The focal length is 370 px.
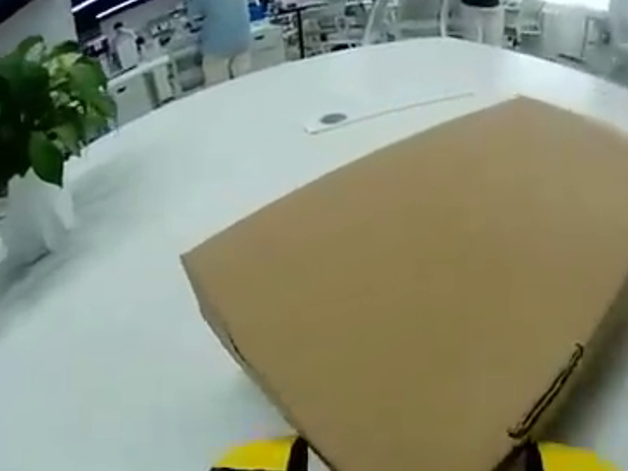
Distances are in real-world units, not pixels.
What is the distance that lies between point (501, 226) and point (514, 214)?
1.2 cm

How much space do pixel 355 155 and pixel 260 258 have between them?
0.293m

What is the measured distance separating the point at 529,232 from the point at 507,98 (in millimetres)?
503

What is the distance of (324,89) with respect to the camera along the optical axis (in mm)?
675

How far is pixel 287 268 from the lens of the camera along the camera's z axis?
145 millimetres

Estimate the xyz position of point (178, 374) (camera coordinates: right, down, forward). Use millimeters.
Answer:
(-100, 91, 232)

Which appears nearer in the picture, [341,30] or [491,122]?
[491,122]

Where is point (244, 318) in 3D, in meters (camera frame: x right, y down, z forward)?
(-0.026, 0.029, 0.130)

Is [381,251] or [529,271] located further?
[381,251]

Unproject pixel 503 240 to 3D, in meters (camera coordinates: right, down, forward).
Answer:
(0.076, 0.001, 0.134)

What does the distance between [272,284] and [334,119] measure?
0.437 m

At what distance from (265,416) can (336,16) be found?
498.9 centimetres

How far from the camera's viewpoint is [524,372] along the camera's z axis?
3.48 inches

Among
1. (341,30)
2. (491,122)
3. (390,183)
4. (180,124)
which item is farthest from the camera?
(341,30)

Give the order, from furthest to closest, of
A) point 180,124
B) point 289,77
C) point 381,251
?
point 289,77 → point 180,124 → point 381,251

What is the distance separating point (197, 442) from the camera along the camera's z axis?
0.189m

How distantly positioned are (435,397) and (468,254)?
6.2 cm

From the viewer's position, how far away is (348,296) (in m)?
0.127

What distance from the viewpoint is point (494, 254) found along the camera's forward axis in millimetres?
129

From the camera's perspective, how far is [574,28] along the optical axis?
10.461 feet

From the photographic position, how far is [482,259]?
128 mm

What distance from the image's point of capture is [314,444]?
8.9cm

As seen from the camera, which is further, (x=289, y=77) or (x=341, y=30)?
(x=341, y=30)
